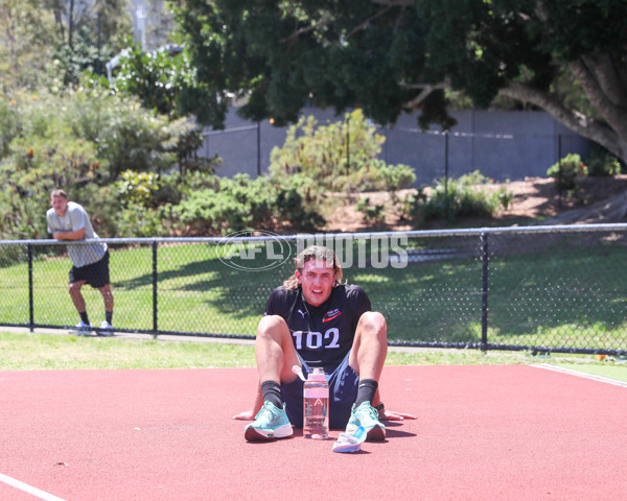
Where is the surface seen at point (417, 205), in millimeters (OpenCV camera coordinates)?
(2613, -1142, 20547)

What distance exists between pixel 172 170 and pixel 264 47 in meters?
6.85

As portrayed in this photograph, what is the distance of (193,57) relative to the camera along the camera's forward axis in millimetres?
19531

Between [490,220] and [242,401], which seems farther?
[490,220]

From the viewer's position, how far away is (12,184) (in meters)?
19.9

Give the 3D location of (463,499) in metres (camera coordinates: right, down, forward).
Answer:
(0.76, 1.27, 4.16)

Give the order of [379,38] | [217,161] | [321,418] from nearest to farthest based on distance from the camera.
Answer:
[321,418], [379,38], [217,161]

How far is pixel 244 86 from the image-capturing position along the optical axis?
20438mm

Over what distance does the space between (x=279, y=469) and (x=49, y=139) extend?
17309mm

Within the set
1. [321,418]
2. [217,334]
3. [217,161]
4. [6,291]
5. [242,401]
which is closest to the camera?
[321,418]

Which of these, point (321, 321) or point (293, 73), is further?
point (293, 73)

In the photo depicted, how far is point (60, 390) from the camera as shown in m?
7.42

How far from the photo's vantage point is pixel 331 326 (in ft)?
18.8

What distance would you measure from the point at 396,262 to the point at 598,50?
5.51 meters

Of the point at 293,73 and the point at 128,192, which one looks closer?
the point at 293,73

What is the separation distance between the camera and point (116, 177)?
883 inches

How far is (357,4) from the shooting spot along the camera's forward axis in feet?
58.0

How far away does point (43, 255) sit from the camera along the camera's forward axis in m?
14.1

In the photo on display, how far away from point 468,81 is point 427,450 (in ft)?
39.7

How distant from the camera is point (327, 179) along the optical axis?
2358cm

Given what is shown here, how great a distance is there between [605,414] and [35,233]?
1543cm

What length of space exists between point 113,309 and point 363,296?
26.2ft

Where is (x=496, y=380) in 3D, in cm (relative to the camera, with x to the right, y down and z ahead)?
(178, 127, 795)
